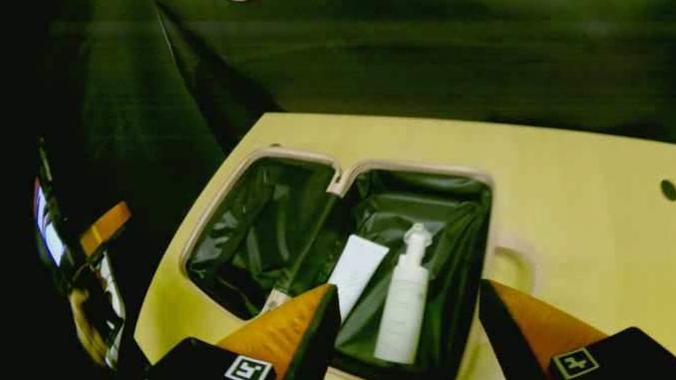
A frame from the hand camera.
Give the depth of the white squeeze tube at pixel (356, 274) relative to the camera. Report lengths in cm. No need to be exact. 39 centimeters
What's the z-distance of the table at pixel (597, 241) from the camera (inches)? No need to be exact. 14 inches
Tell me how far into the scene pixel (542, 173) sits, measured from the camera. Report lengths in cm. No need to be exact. 46 centimeters
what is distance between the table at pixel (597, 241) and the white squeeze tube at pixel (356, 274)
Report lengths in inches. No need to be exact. 13 inches
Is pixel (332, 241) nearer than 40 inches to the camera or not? Yes
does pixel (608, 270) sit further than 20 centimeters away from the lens Yes
